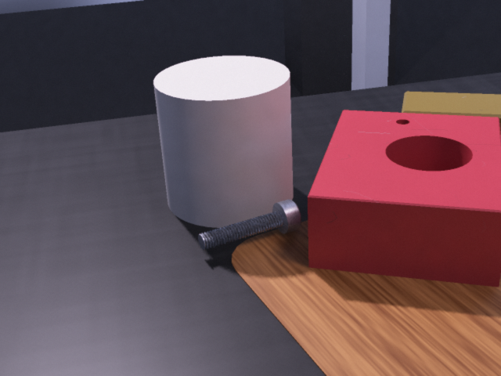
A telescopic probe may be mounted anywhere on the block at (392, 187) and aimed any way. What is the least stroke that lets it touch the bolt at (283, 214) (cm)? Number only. 0.6
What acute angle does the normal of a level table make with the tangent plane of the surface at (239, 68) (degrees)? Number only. 90
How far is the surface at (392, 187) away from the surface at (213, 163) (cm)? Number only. 6.4
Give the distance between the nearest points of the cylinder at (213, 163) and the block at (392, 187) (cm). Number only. 1.5
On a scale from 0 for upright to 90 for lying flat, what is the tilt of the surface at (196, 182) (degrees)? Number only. 0
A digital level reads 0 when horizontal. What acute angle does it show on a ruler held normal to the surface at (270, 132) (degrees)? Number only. 0
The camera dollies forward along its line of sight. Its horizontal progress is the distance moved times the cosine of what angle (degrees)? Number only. 27
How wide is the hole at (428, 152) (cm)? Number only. 2.9
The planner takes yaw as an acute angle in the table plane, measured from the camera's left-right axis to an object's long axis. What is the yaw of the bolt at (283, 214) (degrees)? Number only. 27
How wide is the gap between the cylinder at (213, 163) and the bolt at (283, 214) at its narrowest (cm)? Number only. 0.5
